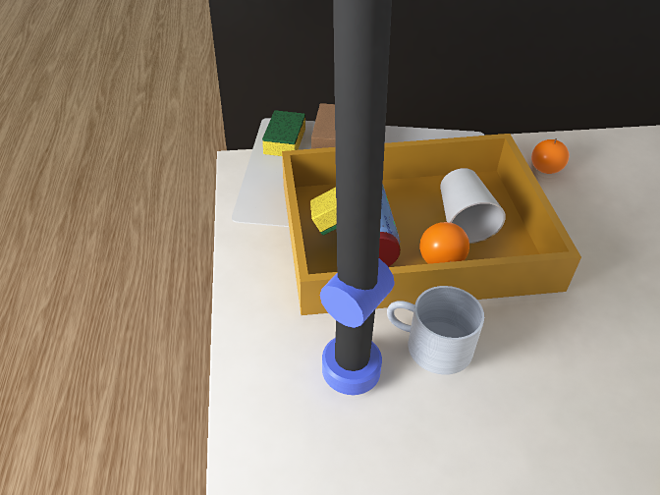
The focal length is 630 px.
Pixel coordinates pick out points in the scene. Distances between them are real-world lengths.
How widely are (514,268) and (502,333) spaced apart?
3.69 inches

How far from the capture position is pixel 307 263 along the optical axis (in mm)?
993

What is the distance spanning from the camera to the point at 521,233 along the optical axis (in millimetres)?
1050

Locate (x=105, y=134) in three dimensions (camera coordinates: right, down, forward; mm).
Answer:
(-900, -456, 2473)

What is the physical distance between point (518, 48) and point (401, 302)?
930 mm

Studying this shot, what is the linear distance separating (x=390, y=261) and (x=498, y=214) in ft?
0.637

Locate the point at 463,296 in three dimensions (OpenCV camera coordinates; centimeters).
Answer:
(18.0, 6.6, 86.7)

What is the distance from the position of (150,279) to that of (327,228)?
1137mm

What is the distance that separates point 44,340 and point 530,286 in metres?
1.403

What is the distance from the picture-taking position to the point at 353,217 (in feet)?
2.077

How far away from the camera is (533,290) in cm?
95.5

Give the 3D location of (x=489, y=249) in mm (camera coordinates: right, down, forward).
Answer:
(254, 4, 1022)

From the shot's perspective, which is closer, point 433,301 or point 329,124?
point 433,301

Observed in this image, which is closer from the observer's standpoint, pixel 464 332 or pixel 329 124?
pixel 464 332

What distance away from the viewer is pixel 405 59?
1510 millimetres

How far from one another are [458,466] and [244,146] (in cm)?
108.1

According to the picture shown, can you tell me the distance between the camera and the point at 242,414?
2.661 ft

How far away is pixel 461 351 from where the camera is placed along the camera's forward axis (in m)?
0.827

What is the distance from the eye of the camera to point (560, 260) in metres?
0.914

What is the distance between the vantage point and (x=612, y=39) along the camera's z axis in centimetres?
153.8
